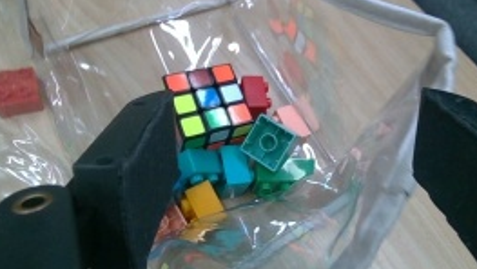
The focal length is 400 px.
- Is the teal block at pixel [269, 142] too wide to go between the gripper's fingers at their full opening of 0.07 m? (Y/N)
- N.
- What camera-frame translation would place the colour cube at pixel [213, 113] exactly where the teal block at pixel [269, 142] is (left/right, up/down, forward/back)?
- Right by 0.041 m / down by 0.022 m / forward by 0.008 m.
